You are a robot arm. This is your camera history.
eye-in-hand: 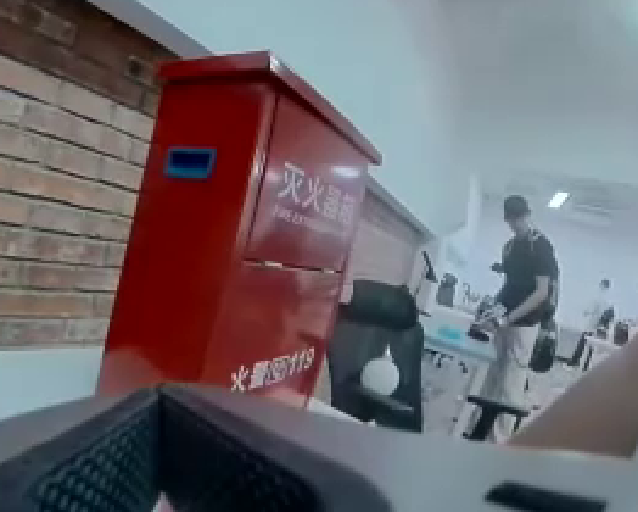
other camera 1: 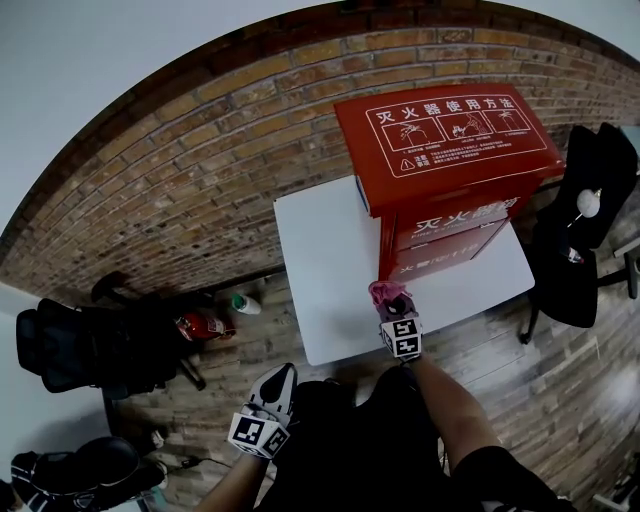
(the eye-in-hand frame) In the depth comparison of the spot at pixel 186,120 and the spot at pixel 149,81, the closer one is the spot at pixel 186,120.
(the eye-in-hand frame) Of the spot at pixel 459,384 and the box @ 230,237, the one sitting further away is the spot at pixel 459,384.
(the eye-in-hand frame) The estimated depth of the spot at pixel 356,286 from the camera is 1614 mm.
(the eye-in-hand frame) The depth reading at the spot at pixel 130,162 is 688 mm.
